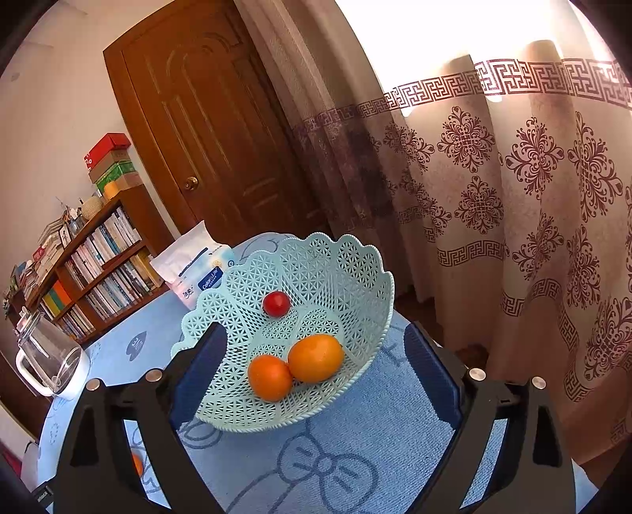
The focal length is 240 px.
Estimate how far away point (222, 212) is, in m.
1.191
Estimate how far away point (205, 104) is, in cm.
93.9
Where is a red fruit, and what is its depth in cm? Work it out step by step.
Location: (276, 304)
Opposite edges: (262, 304), (291, 304)
Span in the image = 291 - 262 = 29 px
Actual span: about 3.2 cm
Distance from the camera = focal length * actual span / span in the image = 240 * 3.2 / 29 = 26.5 cm
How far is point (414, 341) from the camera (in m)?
0.096
